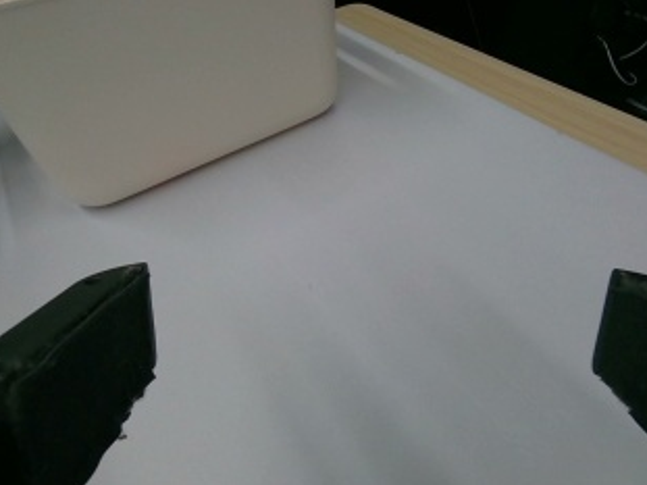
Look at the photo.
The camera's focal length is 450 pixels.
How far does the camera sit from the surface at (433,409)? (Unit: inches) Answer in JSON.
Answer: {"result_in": 8.7}
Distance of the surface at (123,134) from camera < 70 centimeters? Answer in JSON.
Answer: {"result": true}
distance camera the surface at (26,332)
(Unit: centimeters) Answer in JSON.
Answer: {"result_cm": 6.4}
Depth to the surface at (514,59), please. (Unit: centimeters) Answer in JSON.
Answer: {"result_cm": 131.0}
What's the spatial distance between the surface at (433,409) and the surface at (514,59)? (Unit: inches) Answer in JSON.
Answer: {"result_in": 53.1}
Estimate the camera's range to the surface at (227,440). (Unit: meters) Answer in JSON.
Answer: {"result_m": 0.219}
